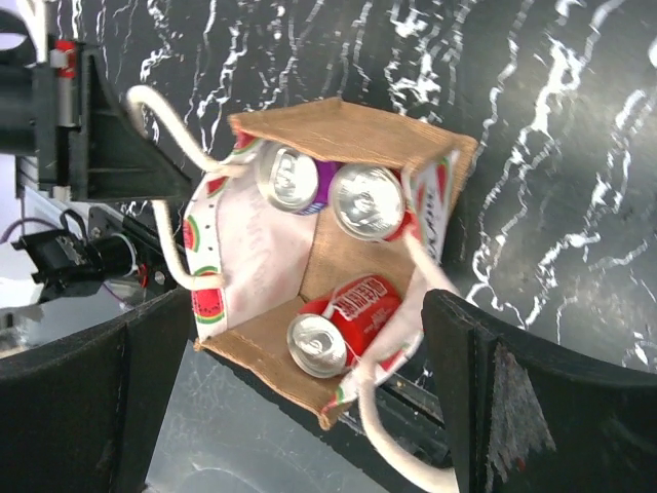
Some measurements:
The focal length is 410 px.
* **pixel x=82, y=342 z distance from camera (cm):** 8.9
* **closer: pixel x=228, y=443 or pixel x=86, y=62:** pixel x=86, y=62
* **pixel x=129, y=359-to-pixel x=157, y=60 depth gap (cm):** 39.3
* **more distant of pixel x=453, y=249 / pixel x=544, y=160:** pixel x=453, y=249
